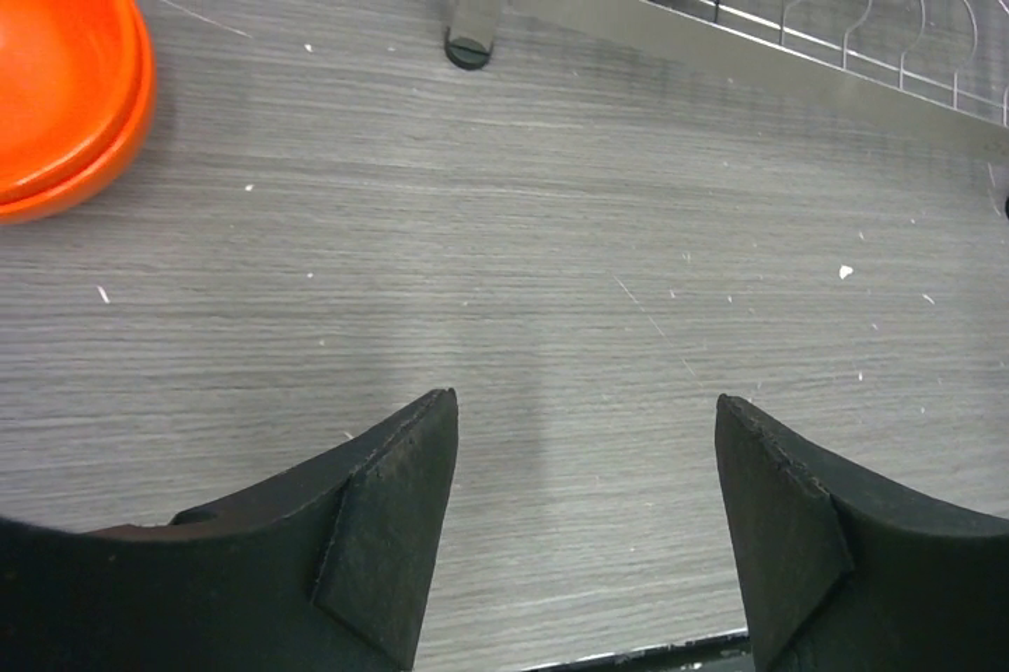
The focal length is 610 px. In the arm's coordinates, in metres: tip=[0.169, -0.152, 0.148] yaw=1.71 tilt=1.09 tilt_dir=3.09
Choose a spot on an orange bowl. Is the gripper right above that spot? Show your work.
Orange bowl: pixel (76, 48)
Going straight down, the gripper lands at: (483, 430)
Error right in the image ≈ -0.154 m
Error up in the image ≈ 0.128 m
Image right, in the arm's axes = (cos(yaw), sin(yaw)) = (cos(1.71), sin(1.71)) = (-0.139, 0.990)
Image up, in the arm's axes = (-sin(yaw), cos(yaw)) = (-0.990, -0.139)
Move = error right × image right + error up × image up = -0.154 × (-0.139, 0.990) + 0.128 × (-0.990, -0.139) = (-0.105, -0.170) m
New position = tip + move = (0.169, -0.152) + (-0.105, -0.170) = (0.064, -0.322) m
Distance to move = √((-0.105)² + (-0.170)²) = 0.200 m
Lined up (within 0.02 m)? 0.200 ≥ 0.02, so no
